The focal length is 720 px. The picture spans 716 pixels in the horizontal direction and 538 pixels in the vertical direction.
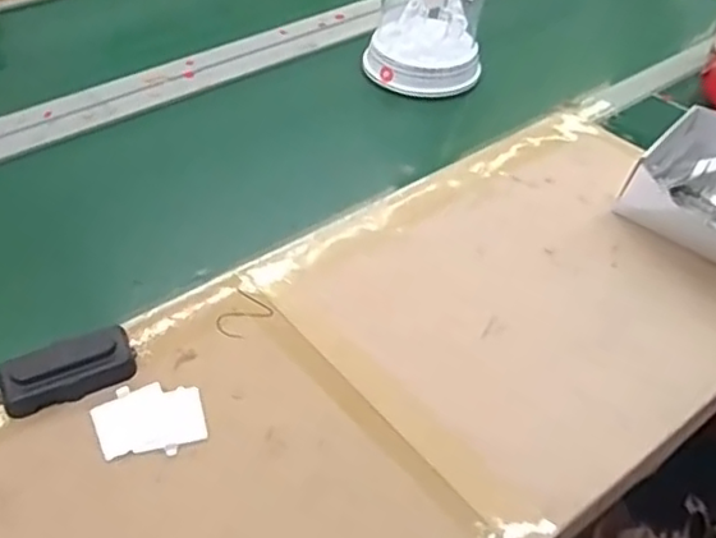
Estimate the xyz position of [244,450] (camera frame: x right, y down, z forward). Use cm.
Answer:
(-8.7, 13.6, 55.2)

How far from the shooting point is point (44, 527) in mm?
484

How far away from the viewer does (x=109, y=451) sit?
1.734 feet

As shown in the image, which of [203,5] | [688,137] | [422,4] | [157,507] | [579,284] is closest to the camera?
[157,507]

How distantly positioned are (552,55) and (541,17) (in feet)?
0.301

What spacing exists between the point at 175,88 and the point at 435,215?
0.403 m

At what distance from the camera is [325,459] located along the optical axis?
1.831 feet

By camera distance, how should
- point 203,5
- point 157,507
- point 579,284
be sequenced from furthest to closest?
point 203,5 → point 579,284 → point 157,507

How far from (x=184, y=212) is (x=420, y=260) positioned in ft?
0.946

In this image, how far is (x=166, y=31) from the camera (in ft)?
4.105

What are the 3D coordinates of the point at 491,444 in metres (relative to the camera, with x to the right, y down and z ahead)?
(0.099, 0.133, 0.592)

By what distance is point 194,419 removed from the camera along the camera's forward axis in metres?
0.562

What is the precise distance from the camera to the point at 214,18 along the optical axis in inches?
51.46

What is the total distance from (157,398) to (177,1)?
0.912 meters

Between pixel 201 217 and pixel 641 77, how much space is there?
639mm

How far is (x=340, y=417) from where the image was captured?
587 millimetres

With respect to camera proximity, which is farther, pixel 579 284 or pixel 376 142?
pixel 376 142

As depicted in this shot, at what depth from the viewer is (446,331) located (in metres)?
0.660

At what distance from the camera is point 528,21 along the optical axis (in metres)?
1.197

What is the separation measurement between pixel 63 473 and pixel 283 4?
1.145m

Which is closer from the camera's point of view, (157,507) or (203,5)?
(157,507)

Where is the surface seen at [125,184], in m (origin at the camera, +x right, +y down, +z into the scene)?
(-0.259, -0.094, 0.777)
